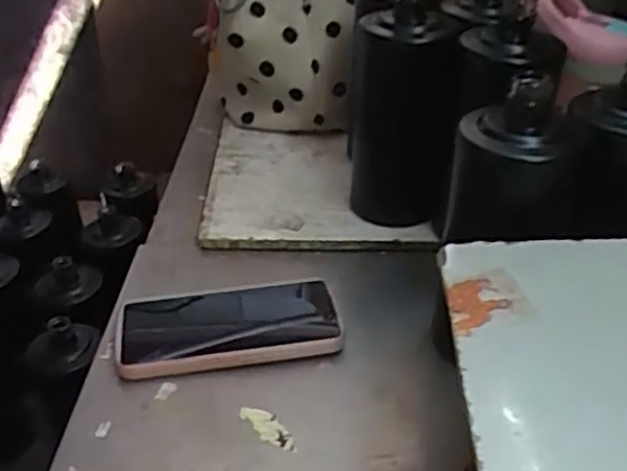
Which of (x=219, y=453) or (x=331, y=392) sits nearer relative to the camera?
(x=219, y=453)

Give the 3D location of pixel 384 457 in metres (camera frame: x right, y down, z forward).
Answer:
(0.044, 0.138, 0.433)

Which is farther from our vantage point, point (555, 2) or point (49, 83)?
point (49, 83)

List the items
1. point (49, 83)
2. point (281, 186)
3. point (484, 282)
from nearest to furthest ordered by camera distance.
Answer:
point (484, 282) → point (281, 186) → point (49, 83)

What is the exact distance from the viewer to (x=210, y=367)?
0.494 m

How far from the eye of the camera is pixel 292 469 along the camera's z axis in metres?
0.428

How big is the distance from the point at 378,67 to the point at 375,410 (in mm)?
263

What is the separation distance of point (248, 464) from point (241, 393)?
0.204ft

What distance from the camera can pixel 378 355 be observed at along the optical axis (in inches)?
20.11

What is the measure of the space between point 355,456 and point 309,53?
1.384 ft

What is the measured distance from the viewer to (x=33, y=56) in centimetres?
164.3

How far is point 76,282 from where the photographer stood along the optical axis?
82.5 cm

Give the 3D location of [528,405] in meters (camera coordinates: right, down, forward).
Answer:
(0.100, 0.079, 0.325)

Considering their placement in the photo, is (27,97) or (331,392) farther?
(27,97)

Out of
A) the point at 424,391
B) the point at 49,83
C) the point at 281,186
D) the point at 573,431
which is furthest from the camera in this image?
the point at 49,83

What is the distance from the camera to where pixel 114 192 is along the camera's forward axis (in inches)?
39.31

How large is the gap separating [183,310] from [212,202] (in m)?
0.132

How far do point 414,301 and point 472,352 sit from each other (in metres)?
0.221

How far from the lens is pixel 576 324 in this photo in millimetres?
350

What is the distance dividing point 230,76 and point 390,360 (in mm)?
396

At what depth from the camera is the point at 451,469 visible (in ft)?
1.376

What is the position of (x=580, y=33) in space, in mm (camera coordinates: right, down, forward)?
(214, -160, 583)

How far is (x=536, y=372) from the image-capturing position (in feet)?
1.091
